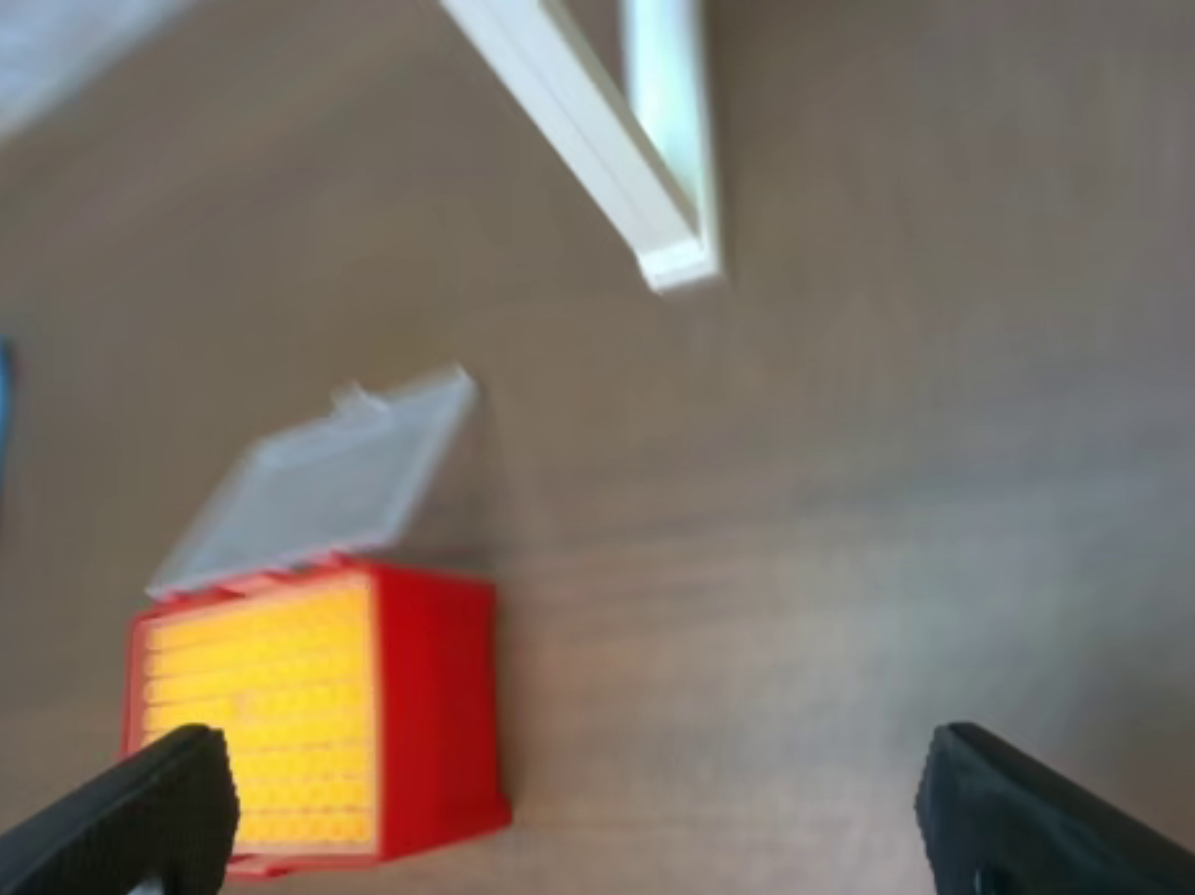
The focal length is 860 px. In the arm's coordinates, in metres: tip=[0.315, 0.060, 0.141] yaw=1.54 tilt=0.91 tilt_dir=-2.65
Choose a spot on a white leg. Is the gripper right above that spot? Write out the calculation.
White leg: pixel (640, 155)
Spot straight below the gripper: (890, 727)
Gap right in the image ≈ -0.043 m
Gap up in the image ≈ 0.150 m
Image right, in the arm's axes = (cos(yaw), sin(yaw)) = (cos(1.54), sin(1.54)) = (0.031, 1.000)
Image up, in the arm's axes = (-sin(yaw), cos(yaw)) = (-1.000, 0.031)
Move = gap right · image right + gap up · image up = -0.043 · (0.031, 1.000) + 0.150 · (-1.000, 0.031) = (-0.151, -0.038) m
New position = tip + move = (0.315, 0.060) + (-0.151, -0.038) = (0.164, 0.022) m
Length of the move = √((-0.151)² + (-0.038)²) = 0.156 m
Lined up (within 0.02 m)? 0.156 ≥ 0.02, so no
